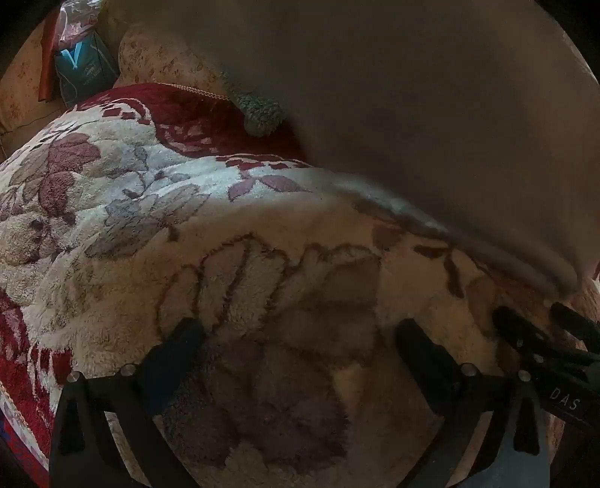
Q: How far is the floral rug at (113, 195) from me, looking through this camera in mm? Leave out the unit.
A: 201
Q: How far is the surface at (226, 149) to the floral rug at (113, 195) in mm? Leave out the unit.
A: 166
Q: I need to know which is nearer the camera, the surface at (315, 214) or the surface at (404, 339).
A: surface at (404, 339)
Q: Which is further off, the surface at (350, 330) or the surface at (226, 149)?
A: surface at (226, 149)
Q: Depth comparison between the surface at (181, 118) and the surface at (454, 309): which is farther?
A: surface at (181, 118)
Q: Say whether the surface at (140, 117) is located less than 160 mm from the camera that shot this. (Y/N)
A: N
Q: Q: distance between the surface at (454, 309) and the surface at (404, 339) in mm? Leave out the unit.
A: 49
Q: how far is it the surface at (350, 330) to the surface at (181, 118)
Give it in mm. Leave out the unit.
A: 377
